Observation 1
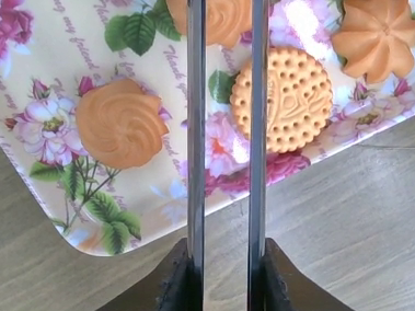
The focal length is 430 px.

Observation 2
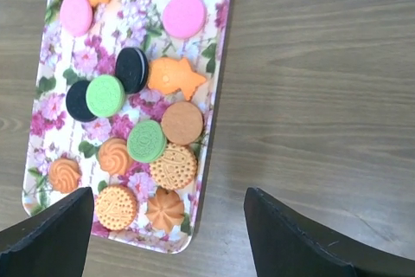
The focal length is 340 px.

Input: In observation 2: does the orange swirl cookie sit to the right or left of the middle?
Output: left
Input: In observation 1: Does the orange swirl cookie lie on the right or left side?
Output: left
